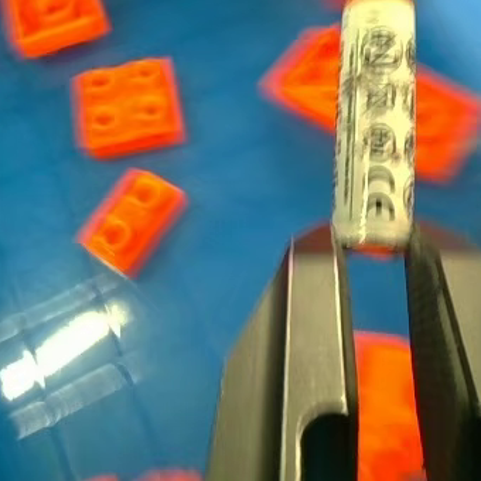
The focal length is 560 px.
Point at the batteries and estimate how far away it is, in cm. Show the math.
Pixel: (374, 115)
Endpoints: (336, 117), (414, 120)
Span in the image = √((414 − 336)² + (120 − 117)²) = 78 px
Physical span ≈ 1.5 cm
Depth = focal length × physical span / span in the image = 560 × 1.5 / 78 = 10.8 cm
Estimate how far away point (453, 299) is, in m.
0.070
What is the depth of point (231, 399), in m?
0.063
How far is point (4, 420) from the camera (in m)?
0.158
